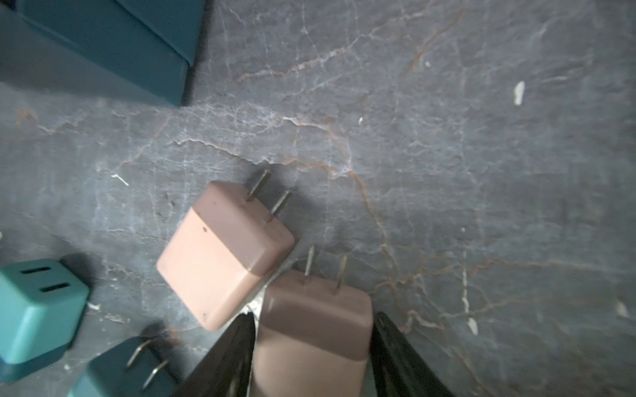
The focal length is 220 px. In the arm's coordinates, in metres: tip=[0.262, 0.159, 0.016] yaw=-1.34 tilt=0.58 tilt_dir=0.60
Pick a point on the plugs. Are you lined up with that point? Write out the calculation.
Plugs: at (223, 254)
Going straight down, the gripper lands at: (312, 324)
Offset right in the picture ≈ -0.032 m
Offset up in the picture ≈ 0.029 m
Picture right, in the arm's axes = (cos(yaw), sin(yaw)) = (cos(-1.34), sin(-1.34)) = (0.229, -0.973)
Picture up, in the arm's axes = (-sin(yaw), cos(yaw)) = (0.973, 0.229)
Move = offset right × picture right + offset up × picture up = -0.032 × (0.229, -0.973) + 0.029 × (0.973, 0.229) = (0.021, 0.038) m
Target = tip + move = (0.262, 0.159) + (0.021, 0.038) = (0.283, 0.197) m
Length of the move = √(0.021² + 0.038²) = 0.043 m
Lined up (within 0.02 m)? 0.043 ≥ 0.02, so no
